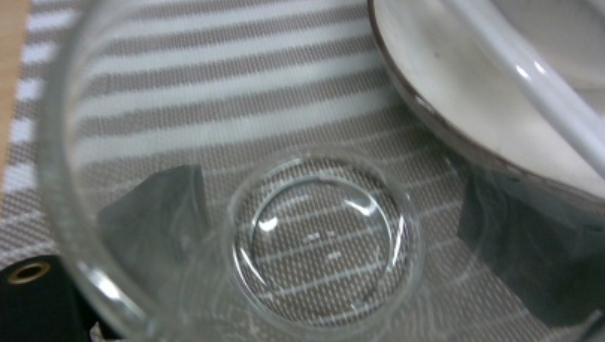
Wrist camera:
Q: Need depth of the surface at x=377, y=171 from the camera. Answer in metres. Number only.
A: 0.127
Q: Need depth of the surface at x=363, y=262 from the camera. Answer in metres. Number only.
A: 0.111
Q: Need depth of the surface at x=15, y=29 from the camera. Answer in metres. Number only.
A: 0.165
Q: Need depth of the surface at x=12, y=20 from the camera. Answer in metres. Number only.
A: 0.168
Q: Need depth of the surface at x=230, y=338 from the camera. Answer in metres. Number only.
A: 0.080
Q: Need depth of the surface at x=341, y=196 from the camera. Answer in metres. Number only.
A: 0.116
